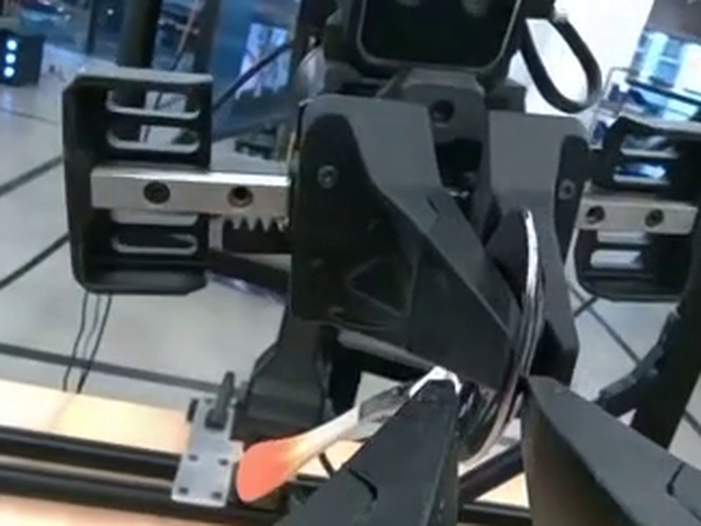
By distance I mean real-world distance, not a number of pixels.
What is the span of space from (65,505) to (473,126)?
0.594 metres

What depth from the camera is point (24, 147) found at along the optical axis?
4.645 m

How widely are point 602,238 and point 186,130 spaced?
0.417ft

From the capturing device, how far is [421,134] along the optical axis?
0.548 feet

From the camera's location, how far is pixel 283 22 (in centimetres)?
111.4

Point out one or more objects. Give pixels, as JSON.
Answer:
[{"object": "orange spatula", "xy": [305, 449]}]

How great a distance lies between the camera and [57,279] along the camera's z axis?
306.2cm

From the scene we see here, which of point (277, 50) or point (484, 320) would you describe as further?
point (277, 50)

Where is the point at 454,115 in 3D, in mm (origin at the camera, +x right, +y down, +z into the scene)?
(28, -39, 184)

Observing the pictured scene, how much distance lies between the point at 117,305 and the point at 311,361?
2545 mm

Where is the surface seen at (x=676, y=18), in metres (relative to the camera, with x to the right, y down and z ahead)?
(2.286, -1.717, 4.714)

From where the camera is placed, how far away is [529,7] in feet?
0.643

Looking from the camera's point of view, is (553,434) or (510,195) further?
(510,195)

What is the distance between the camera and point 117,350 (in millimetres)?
2686

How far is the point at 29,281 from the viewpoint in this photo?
2.999 metres

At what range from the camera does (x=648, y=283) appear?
8.56 inches

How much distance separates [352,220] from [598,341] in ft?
12.535
